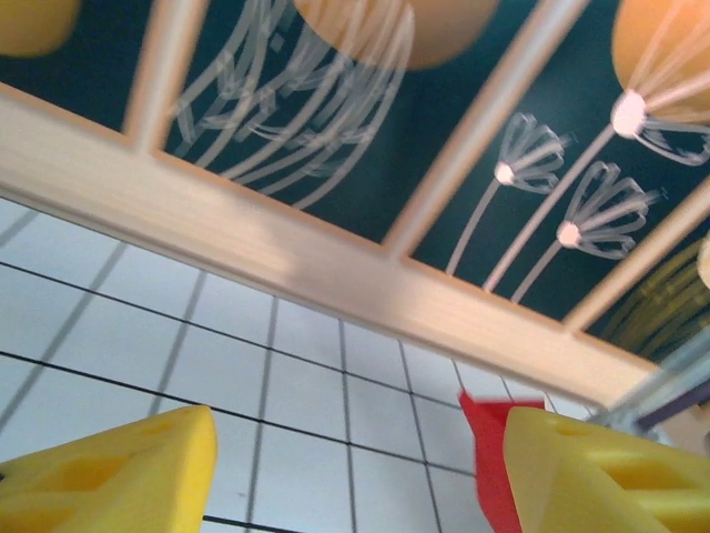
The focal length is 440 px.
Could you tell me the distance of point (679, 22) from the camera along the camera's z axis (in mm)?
483

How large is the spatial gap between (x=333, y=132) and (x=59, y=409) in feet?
1.28

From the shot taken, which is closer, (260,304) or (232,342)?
(232,342)

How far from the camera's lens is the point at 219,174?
21.24 inches

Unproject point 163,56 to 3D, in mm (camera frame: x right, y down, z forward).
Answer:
(-202, -227, 464)

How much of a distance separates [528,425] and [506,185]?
542mm

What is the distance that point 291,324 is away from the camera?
0.57m

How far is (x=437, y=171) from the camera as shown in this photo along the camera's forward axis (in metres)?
0.56

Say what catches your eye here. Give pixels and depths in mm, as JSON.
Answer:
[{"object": "wooden rail", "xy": [277, 261], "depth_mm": 610}]

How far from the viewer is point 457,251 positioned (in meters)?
0.63

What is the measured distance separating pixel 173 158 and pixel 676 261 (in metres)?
0.74

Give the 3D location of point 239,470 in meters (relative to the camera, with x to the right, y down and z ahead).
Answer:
(-0.101, 0.178, 0.387)

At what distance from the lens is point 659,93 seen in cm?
52.5

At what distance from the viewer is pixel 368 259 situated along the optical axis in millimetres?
624

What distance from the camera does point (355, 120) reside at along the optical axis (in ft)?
1.70

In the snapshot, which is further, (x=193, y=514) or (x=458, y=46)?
(x=458, y=46)

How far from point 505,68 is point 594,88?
11.5 cm
